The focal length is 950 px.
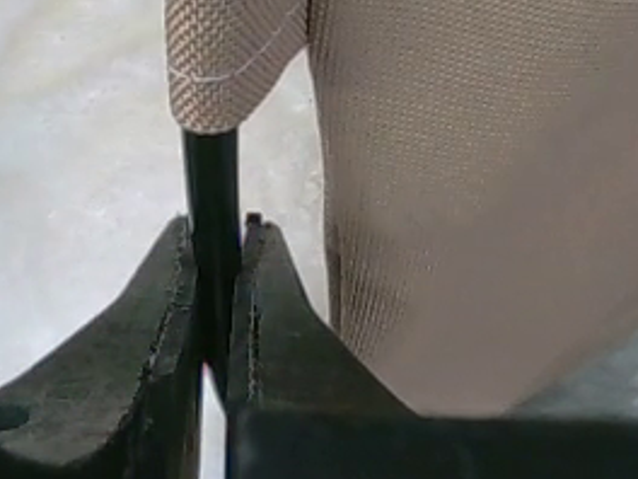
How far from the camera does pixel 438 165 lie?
0.156 meters

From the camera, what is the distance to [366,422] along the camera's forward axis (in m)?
0.035

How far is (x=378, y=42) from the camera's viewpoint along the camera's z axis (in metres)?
0.133

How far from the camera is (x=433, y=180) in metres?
0.159

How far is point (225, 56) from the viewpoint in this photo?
0.107 metres

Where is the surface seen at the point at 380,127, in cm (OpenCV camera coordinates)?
(0.9, -1.7, 14.6)

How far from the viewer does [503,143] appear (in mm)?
157

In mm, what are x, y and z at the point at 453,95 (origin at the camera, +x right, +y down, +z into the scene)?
(20, -22, 145)

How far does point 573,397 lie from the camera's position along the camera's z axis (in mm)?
365

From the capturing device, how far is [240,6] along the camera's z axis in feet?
0.341
